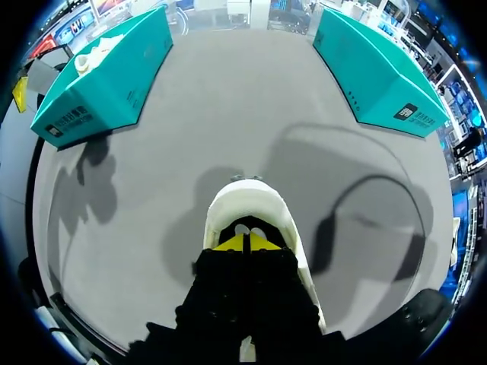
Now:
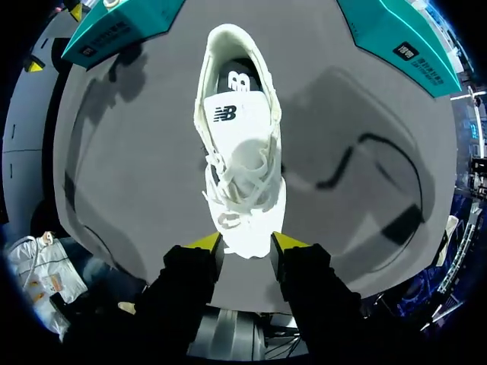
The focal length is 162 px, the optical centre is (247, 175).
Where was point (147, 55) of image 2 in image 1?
[114, 160]
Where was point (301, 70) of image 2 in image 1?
[311, 183]
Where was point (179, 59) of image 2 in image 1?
[152, 175]
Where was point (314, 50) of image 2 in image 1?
[321, 146]
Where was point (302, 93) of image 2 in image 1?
[316, 217]
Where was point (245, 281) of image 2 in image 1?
out of view
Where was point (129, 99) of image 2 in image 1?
[103, 221]
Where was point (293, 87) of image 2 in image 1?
[305, 212]
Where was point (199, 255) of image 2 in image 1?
on the gripper
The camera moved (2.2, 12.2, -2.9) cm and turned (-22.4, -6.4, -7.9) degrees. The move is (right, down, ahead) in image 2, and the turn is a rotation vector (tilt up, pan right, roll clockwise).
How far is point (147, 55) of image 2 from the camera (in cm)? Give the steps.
Match in image 1: (114, 160)
Lens distortion: too large to triangulate
Depth ≈ 22.8 cm
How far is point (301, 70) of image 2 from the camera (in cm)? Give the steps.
Match in image 1: (311, 183)
Lens distortion: too large to triangulate
Depth ≈ 21.8 cm
